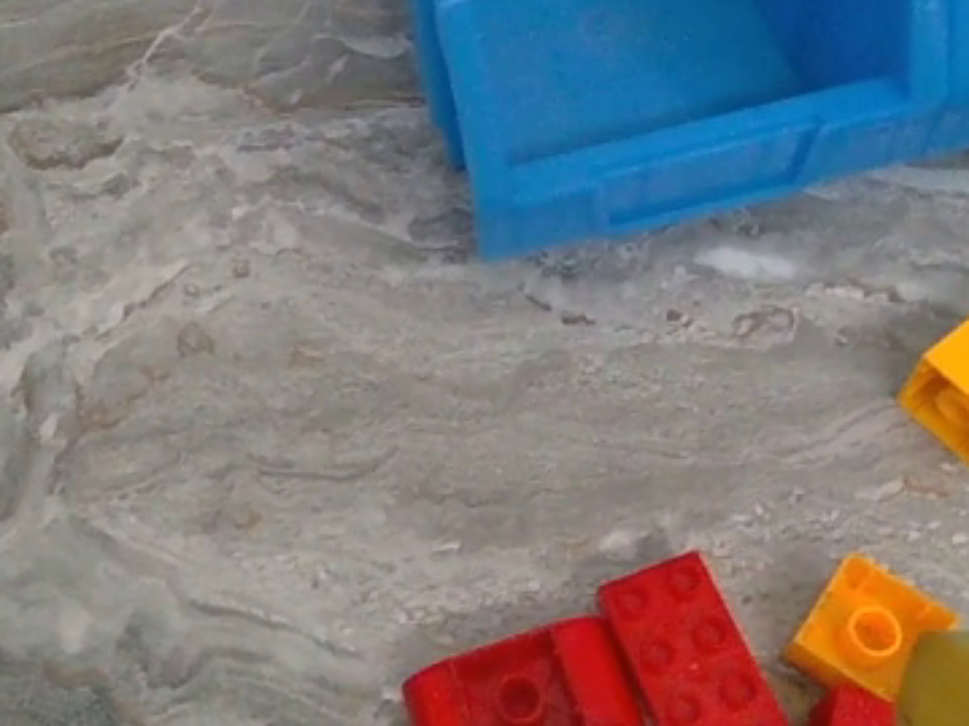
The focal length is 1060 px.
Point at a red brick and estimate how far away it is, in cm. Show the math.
Location: (700, 678)
Edge pixels: (643, 708), (751, 659)
Span in pixels = sqrt((751 - 643)**2 + (708 - 659)**2) = 119 px
Physical span ~ 3.3 cm
Distance from the camera = focal length * physical span / span in pixels = 1060 * 3.3 / 119 = 29.4 cm
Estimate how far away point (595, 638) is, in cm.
30.0
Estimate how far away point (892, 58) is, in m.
0.34
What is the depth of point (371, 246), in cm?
40.4
